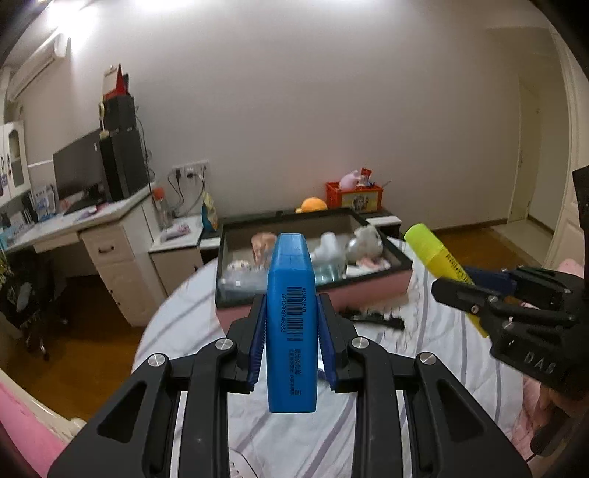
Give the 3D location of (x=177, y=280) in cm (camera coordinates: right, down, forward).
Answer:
(-64.0, 22.0, 118.9)

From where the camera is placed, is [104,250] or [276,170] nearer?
[104,250]

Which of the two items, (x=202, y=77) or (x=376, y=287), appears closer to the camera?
(x=376, y=287)

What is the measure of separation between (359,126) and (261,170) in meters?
0.720

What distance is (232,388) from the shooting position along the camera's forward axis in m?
0.068

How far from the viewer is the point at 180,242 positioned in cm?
111.9

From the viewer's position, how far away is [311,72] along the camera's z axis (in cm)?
111.9

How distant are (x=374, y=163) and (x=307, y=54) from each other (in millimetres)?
887

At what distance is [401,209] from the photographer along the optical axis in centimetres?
169.2

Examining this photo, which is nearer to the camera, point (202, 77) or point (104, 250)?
point (104, 250)

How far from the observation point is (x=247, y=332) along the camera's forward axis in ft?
0.297

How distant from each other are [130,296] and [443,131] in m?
2.534

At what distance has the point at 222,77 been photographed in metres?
1.048

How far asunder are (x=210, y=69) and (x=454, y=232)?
2.580 meters

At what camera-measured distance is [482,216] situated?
6.365ft

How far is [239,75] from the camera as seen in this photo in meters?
1.063

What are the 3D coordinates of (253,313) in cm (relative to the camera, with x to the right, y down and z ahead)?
(-1.7, 3.4, 10.6)
